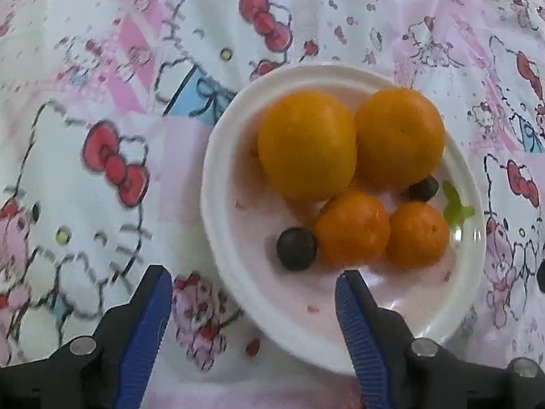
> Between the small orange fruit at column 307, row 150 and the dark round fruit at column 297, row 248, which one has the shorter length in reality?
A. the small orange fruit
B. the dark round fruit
B. the dark round fruit
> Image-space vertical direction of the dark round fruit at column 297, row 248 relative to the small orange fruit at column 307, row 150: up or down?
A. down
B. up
A. down
